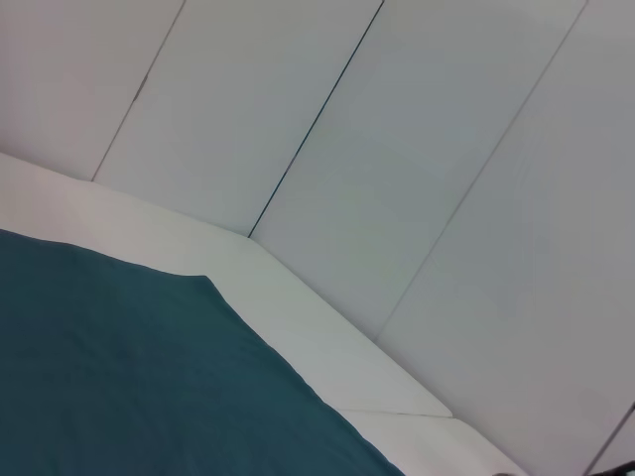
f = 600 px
Which would the camera see as farther away: the point at (375, 218) or the point at (25, 231)?
The point at (375, 218).
Which would the camera see as farther away: the point at (544, 38) or the point at (293, 202)?
The point at (293, 202).
Which would the camera see as farther away: the point at (259, 192) or the point at (206, 20)?
The point at (259, 192).
How far is the point at (375, 218) away from the point at (361, 291)? Use centimetres.
13.5 centimetres.
Let me know the depth of the point at (361, 291). Use centimetres.
109.2 centimetres.
If you stretched a string from the point at (544, 38) straight to the point at (259, 192), how long would it be? Use centimetres.
58.7 centimetres.
